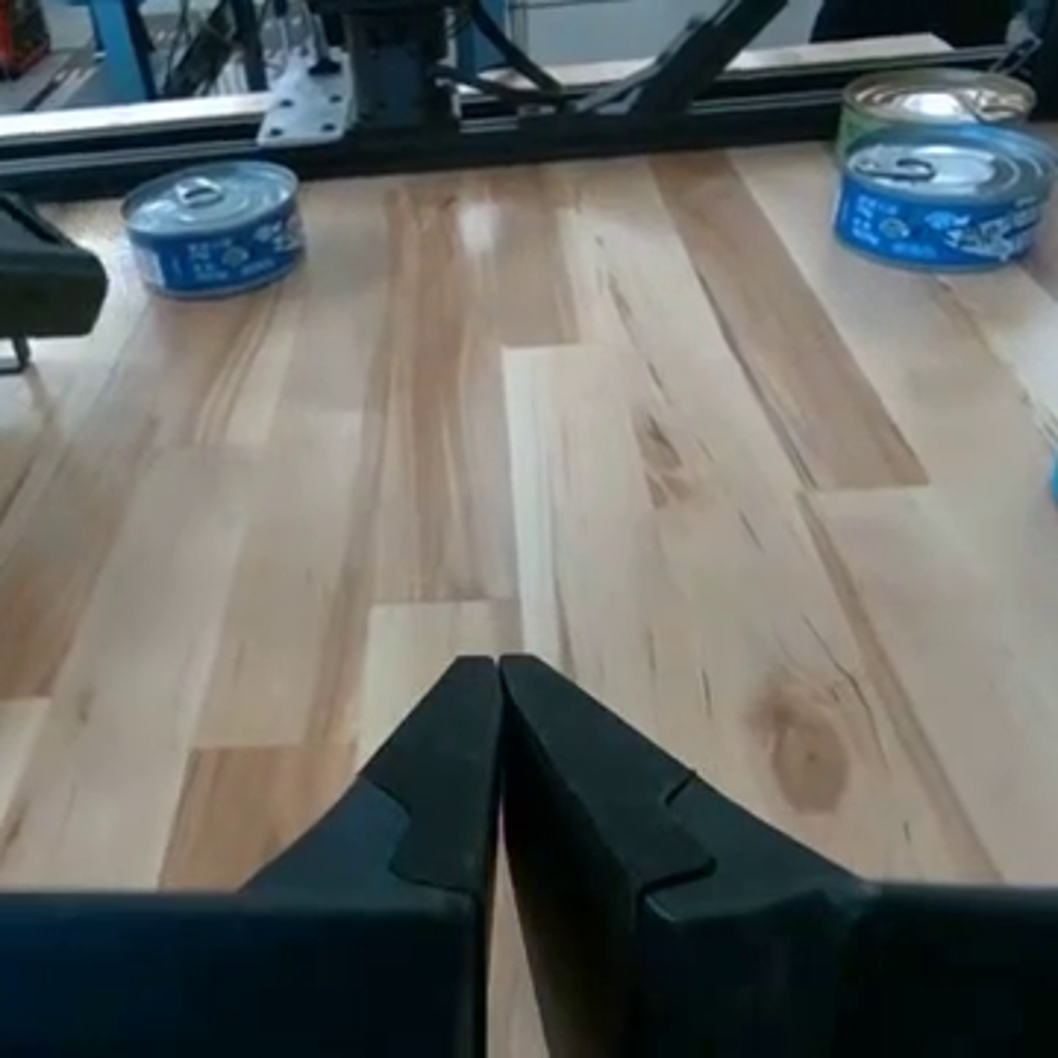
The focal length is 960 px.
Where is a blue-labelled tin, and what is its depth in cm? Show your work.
Location: (213, 218)
Opposite edges: (133, 240), (299, 219)
Apparent span = sqrt((299 - 133)^2 + (240 - 219)^2) = 167 px
True span ≈ 7.7 cm
Distance from the camera = focal length * true span / apparent span = 960 * 7.7 / 167 = 44.3 cm
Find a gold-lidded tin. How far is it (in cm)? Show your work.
Location: (897, 98)
Opposite edges: (841, 115), (1024, 84)
Apparent span = sqrt((1024 - 841)^2 + (115 - 84)^2) = 186 px
True span ≈ 9.3 cm
Distance from the camera = focal length * true span / apparent span = 960 * 9.3 / 186 = 48.0 cm
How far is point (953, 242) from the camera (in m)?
0.392
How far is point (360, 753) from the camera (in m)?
0.241
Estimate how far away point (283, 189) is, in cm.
45.4
